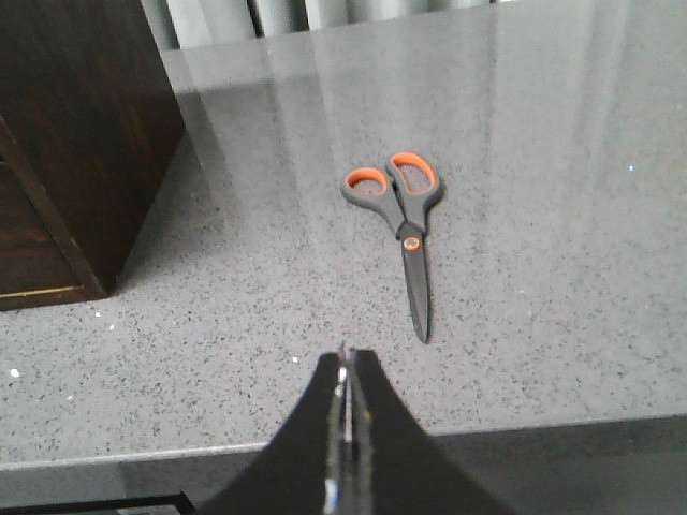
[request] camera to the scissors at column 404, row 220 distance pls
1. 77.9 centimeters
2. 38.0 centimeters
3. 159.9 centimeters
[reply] 2. 38.0 centimeters
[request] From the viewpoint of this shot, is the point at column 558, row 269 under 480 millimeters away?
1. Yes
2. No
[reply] 1. Yes
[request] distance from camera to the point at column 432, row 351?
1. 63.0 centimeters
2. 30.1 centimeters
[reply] 2. 30.1 centimeters
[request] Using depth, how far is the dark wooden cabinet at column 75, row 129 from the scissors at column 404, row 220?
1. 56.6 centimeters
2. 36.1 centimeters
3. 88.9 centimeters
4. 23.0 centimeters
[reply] 4. 23.0 centimeters
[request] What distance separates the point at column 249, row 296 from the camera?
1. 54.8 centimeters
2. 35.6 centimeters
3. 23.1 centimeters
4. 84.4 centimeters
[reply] 2. 35.6 centimeters
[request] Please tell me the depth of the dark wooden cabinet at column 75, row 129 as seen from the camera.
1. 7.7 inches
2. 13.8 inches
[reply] 2. 13.8 inches
